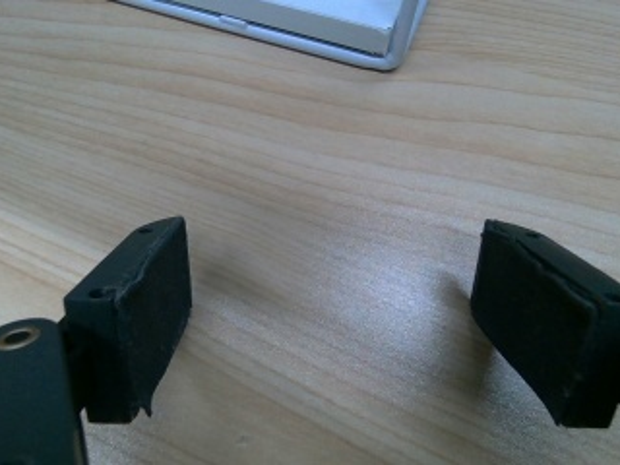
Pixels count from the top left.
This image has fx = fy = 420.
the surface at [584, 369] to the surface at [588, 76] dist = 123 millimeters
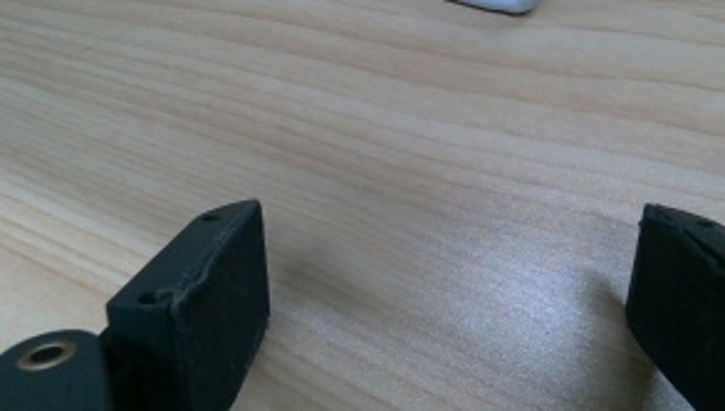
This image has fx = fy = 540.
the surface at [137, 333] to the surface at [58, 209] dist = 70 millimeters
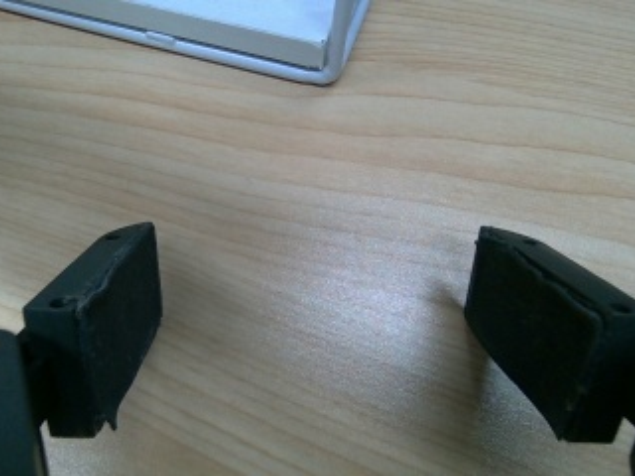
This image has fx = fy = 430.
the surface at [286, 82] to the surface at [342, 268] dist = 67 millimeters
